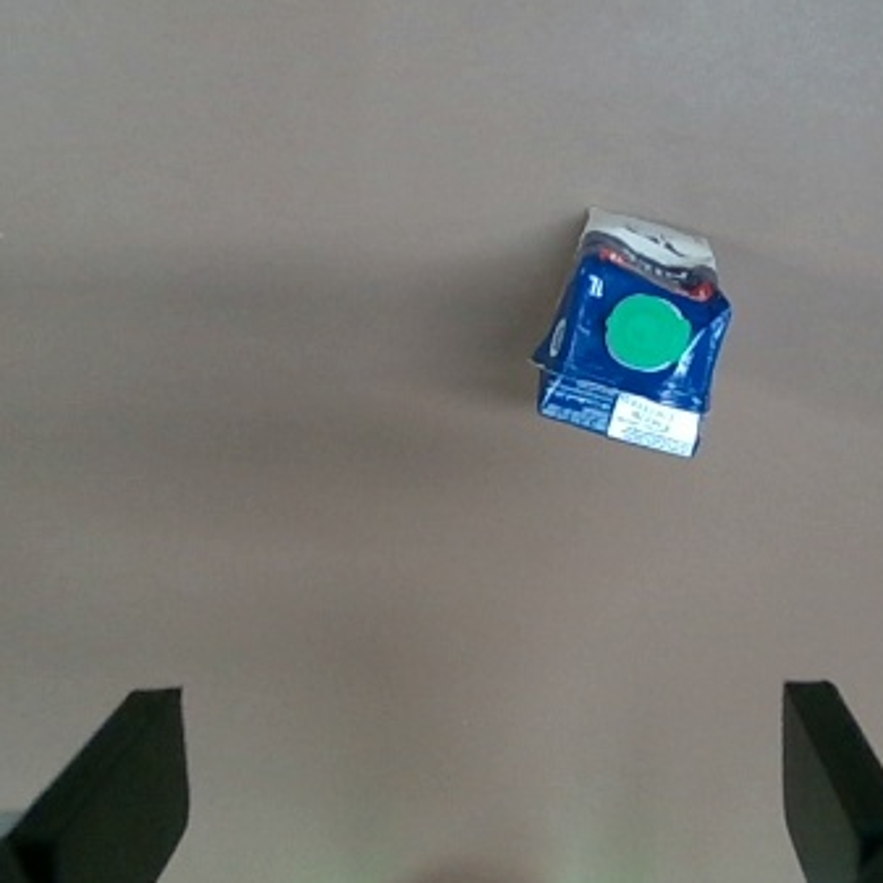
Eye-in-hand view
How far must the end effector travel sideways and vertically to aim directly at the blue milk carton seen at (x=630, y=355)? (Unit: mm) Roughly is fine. right by 47 mm; up by 18 mm
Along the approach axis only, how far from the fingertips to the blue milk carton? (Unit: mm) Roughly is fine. around 273 mm
